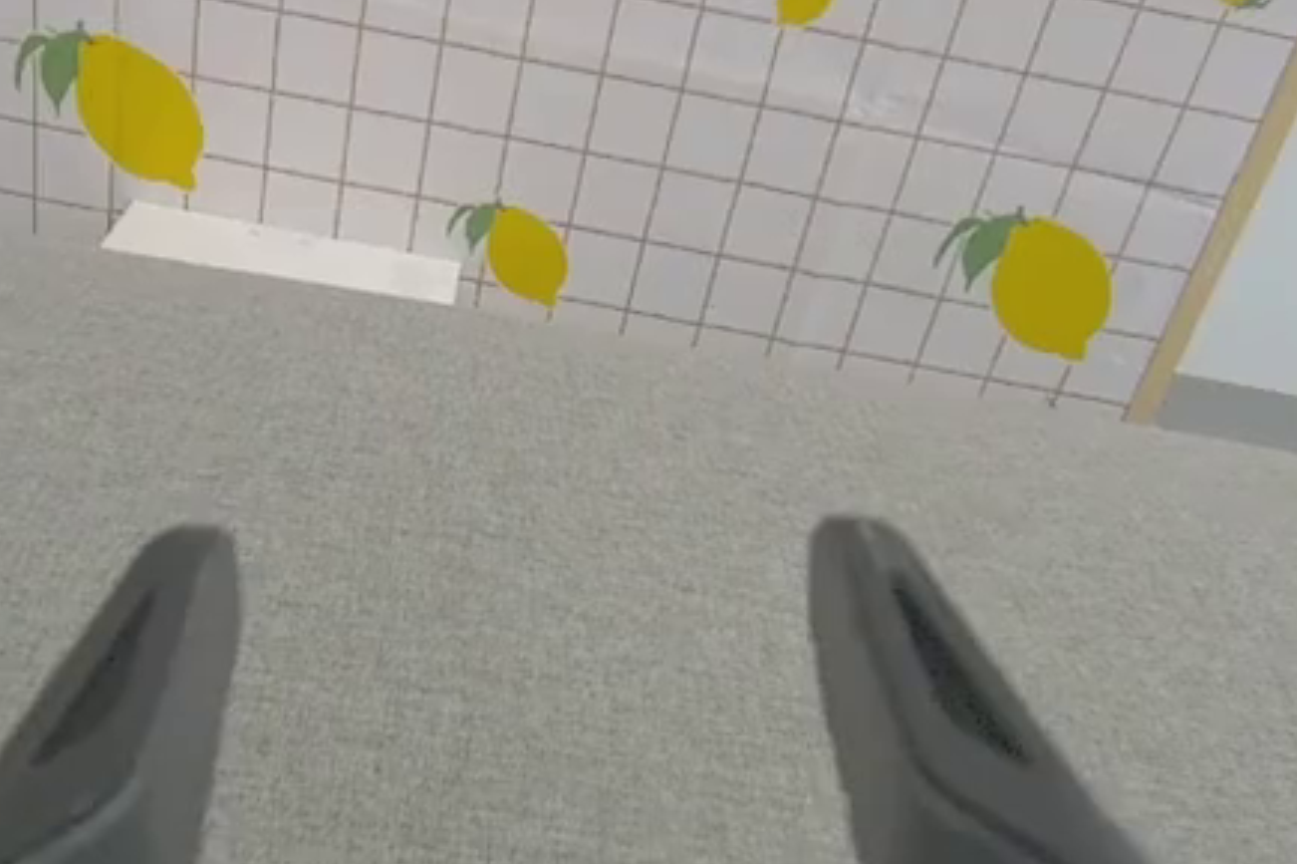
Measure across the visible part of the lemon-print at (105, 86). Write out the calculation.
Real size ≈ 12.3 cm
Edges: (39, 32), (196, 161)
Size in pixels = sqrt((196 - 39)^2 + (161 - 32)^2) = 203 px
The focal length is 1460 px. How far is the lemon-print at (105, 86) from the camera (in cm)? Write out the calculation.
Distance from the camera = focal length * real size / size in pixels = 1460 * 12.3 / 203 = 88.5 cm
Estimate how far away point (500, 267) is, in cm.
96.4
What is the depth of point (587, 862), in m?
0.249
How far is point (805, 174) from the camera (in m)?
0.916
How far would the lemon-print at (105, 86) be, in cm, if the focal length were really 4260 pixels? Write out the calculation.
Distance from the camera = focal length * real size / size in pixels = 4260 * 12.3 / 203 = 258.1 cm
